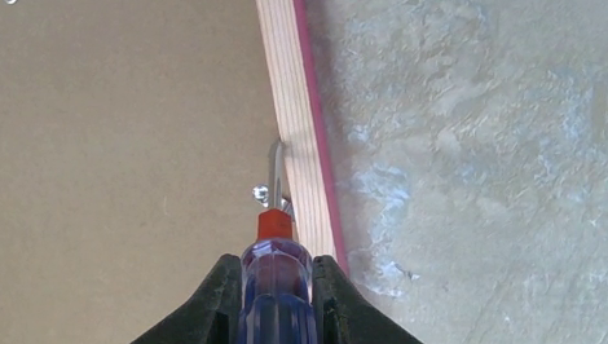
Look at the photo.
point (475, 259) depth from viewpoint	0.239 m
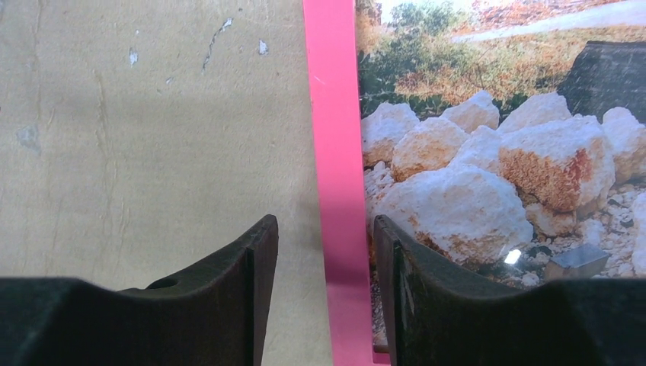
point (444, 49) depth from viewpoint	0.137 m
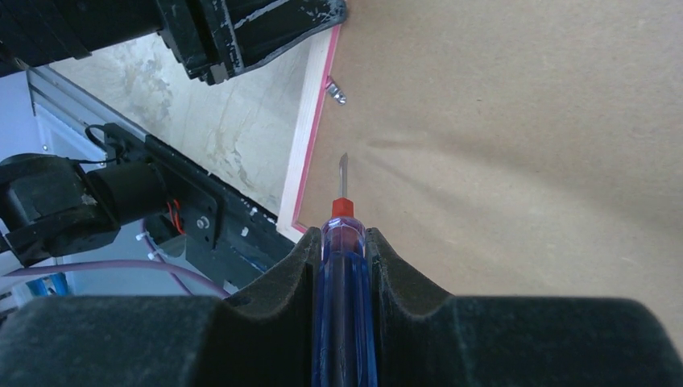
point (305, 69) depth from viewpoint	0.255 m
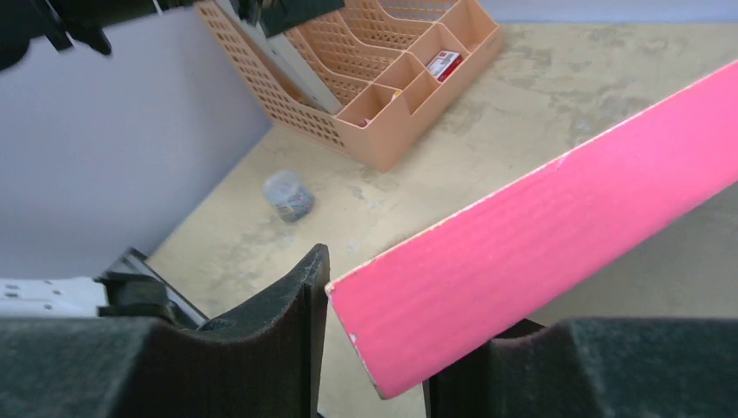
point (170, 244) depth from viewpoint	0.642 m
